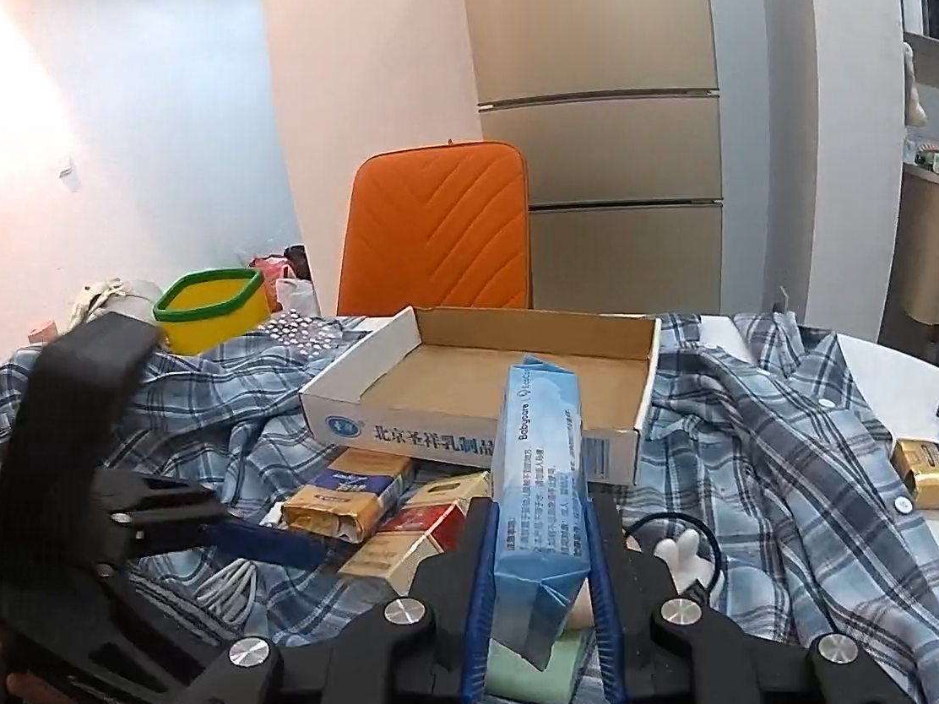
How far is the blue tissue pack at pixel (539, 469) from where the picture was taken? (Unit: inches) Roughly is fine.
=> About 5 in.
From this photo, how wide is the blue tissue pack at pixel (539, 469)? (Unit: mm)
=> About 18 mm.
